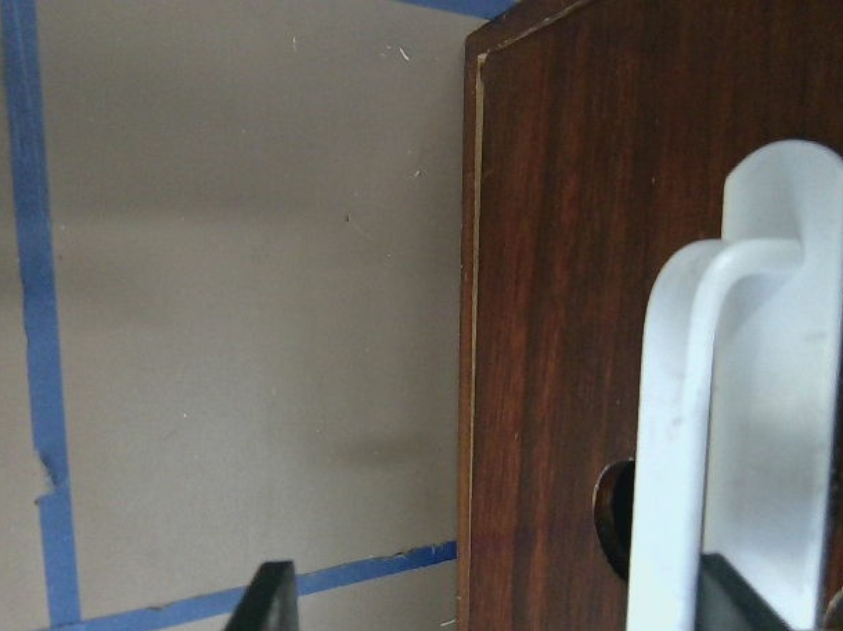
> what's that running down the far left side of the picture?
it's a strip of blue tape.
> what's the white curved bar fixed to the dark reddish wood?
a white handle
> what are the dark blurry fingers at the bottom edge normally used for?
they're used for gripping and picking things up.
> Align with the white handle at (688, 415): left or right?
Right, judging by the image.
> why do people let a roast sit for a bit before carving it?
so it stays juicy
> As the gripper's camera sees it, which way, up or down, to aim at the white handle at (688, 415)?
Direction: up.
